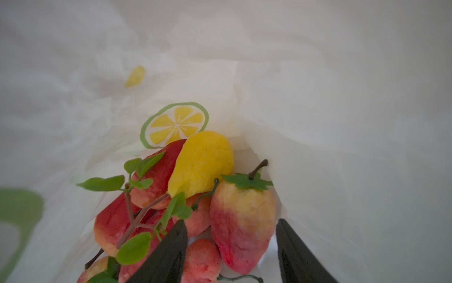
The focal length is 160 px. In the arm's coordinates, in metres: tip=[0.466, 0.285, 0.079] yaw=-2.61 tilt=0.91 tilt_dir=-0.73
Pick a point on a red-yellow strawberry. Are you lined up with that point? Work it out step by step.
Red-yellow strawberry: at (242, 220)
Where the gripper would land if it went straight down: (238, 224)
Offset right in the picture: about 0.002 m
Offset up in the picture: about 0.002 m
Picture right, in the arm's axes = (cos(yaw), sin(yaw)) = (cos(-2.61), sin(-2.61)) = (-0.862, -0.507)
Picture up, in the arm's axes = (-sin(yaw), cos(yaw)) = (0.507, -0.862)
Move = offset right * picture right + offset up * picture up = 0.002 * (-0.862, -0.507) + 0.002 * (0.507, -0.862) = (-0.001, -0.003) m
Goal = tip + move = (0.466, 0.285) + (-0.001, -0.003) = (0.465, 0.282) m
Length of the move = sqrt((-0.001)^2 + (-0.003)^2) = 0.003 m
Lined up (within 0.02 m)? 0.003 < 0.02, so yes
